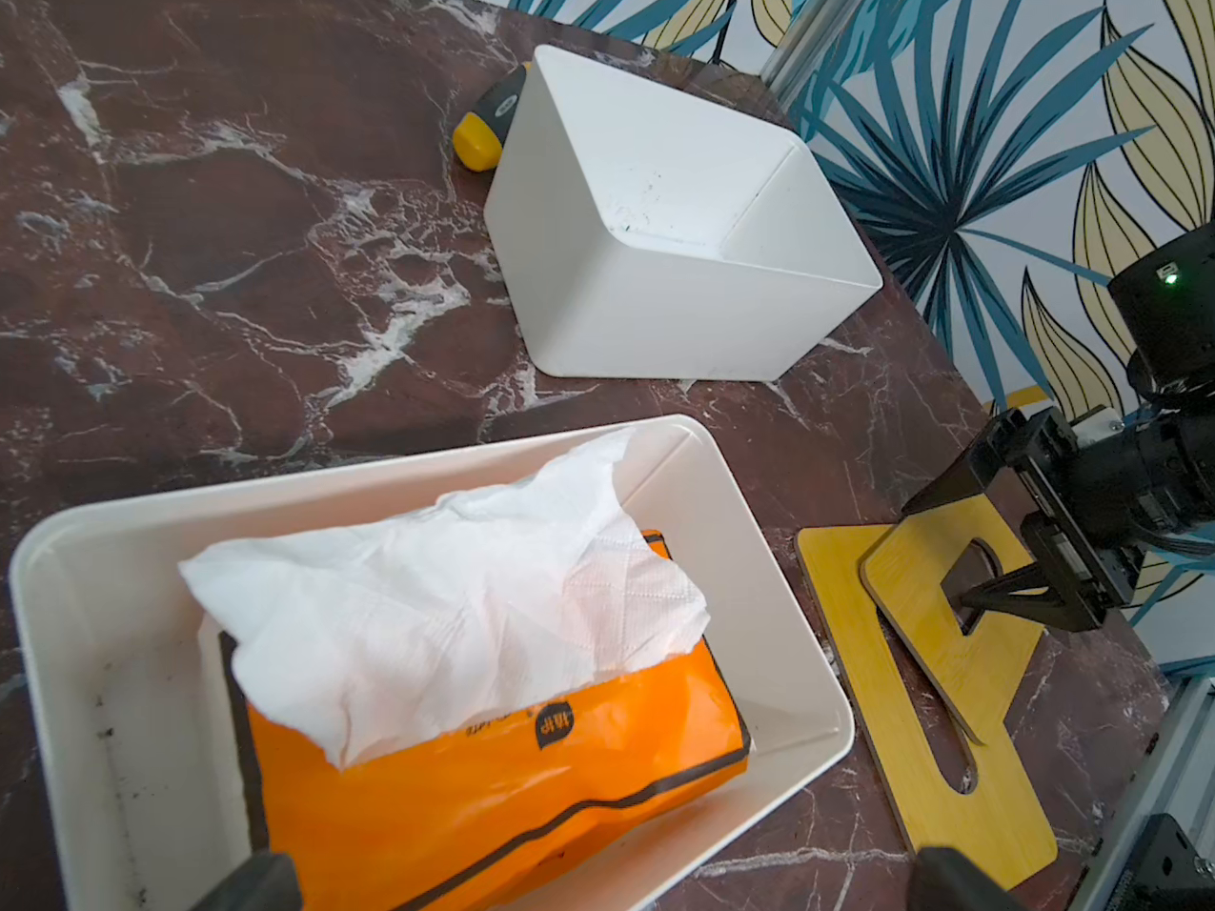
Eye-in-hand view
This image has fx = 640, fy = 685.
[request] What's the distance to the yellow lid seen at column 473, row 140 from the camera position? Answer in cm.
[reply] 38.8cm.
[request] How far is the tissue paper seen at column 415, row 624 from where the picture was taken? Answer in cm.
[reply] 16.7cm.
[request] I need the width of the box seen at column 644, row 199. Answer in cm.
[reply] 22.7cm.
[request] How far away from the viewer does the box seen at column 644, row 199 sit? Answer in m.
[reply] 0.438m.
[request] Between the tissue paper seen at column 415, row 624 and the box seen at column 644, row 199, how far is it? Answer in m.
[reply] 0.363m.
